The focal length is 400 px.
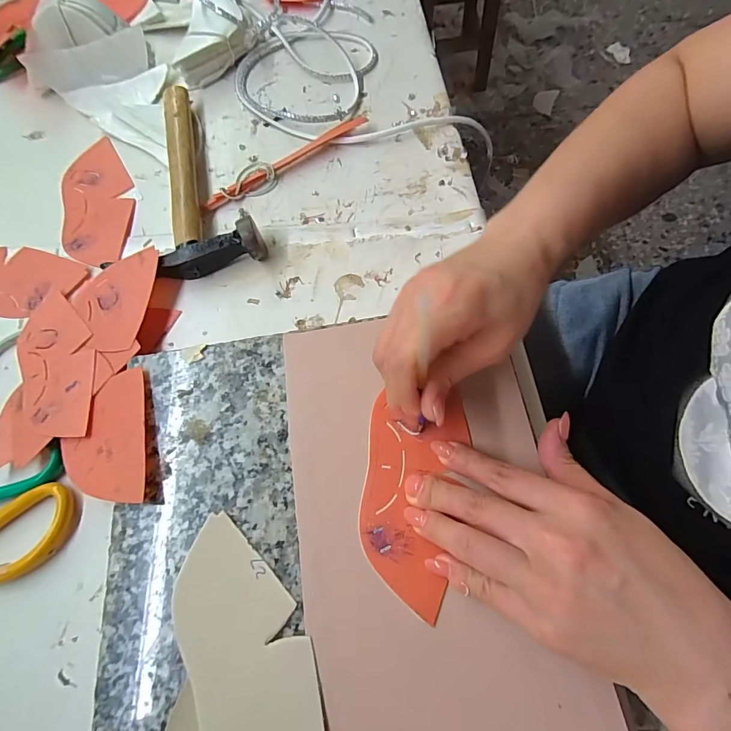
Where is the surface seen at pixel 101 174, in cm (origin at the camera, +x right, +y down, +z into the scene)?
(-27.5, -19.9, 41.4)

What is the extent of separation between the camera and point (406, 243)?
350mm

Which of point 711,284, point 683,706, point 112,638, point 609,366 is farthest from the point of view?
point 609,366

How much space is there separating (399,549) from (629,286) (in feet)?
1.16

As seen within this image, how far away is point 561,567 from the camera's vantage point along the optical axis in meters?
0.18

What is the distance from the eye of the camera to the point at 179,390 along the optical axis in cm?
28.8

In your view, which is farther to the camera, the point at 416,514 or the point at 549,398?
the point at 549,398

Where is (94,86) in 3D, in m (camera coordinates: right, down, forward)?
(-0.315, -0.324, 0.462)

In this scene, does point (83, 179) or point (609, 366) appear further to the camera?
point (83, 179)

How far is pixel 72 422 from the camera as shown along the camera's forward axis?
290 millimetres

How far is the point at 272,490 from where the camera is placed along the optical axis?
0.842 feet

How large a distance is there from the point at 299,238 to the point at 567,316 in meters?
0.28

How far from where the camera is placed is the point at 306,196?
0.38 metres

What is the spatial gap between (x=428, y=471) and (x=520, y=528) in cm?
6.8

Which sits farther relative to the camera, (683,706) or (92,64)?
(92,64)

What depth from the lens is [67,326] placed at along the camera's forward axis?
0.33m

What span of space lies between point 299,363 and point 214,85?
0.38 metres

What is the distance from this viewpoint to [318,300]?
336 mm

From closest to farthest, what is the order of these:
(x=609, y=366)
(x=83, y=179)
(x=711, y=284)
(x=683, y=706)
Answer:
(x=683, y=706), (x=711, y=284), (x=609, y=366), (x=83, y=179)

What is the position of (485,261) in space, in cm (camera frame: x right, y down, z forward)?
(6.4, -5.5, 21.1)

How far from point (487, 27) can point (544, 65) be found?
0.971 ft

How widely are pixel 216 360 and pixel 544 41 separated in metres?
1.97

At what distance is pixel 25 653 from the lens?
25.5cm
